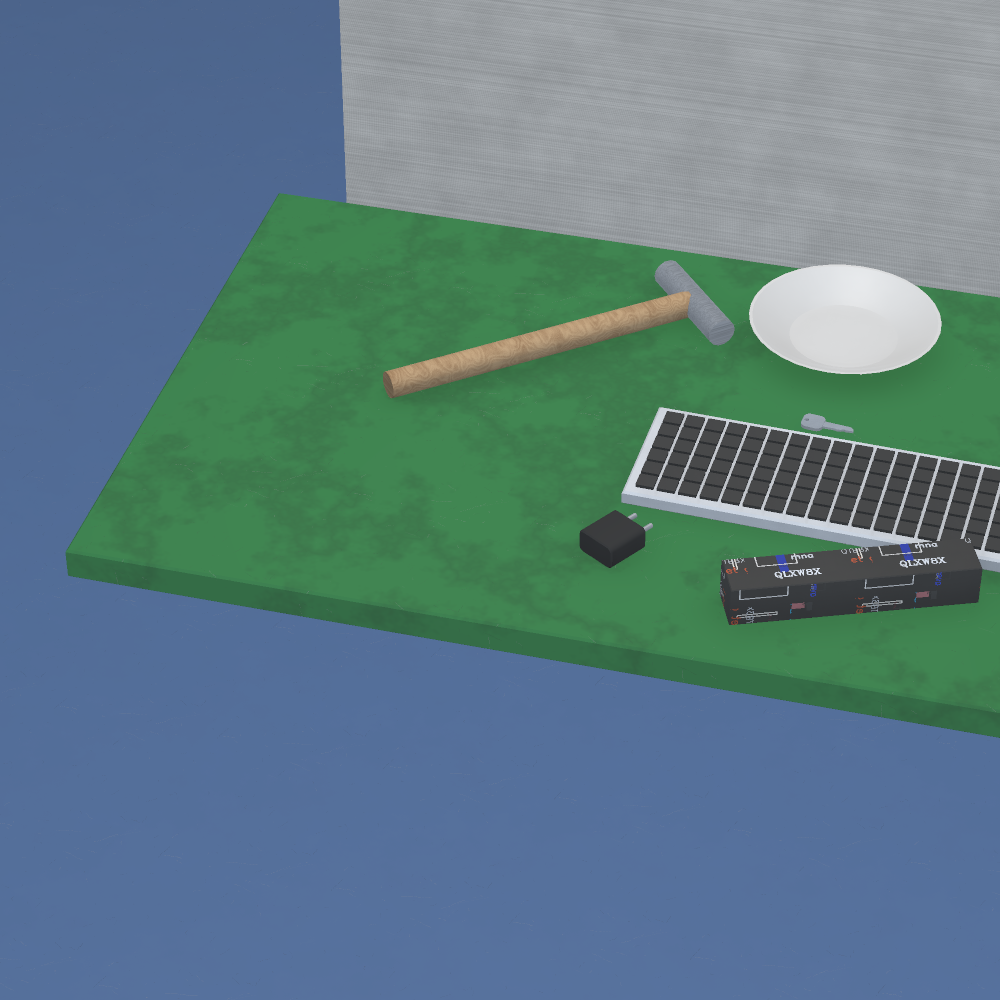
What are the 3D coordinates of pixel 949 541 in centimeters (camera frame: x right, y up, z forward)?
(37.5, -3.5, 254.9)

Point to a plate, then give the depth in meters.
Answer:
[845,319], 2.862 meters

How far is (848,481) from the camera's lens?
2647 mm

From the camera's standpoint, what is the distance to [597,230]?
3.27m

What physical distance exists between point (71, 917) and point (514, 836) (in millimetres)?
488

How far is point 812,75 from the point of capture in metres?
3.09

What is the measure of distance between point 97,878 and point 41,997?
177 mm

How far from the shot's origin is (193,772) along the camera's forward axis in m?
3.43

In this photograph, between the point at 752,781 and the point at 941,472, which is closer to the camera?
the point at 941,472

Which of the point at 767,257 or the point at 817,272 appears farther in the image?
the point at 767,257

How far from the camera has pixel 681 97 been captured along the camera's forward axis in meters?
3.14

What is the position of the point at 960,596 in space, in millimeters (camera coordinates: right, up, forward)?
(382, -80, 2538)

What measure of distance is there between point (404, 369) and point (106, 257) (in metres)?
1.57

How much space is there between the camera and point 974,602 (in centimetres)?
254.4

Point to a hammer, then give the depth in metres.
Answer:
[572, 335], 2.813 metres

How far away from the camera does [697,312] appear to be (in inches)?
111.84

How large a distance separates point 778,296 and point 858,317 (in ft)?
0.25

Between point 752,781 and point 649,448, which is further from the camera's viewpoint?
point 752,781

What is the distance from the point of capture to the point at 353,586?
2.56 meters
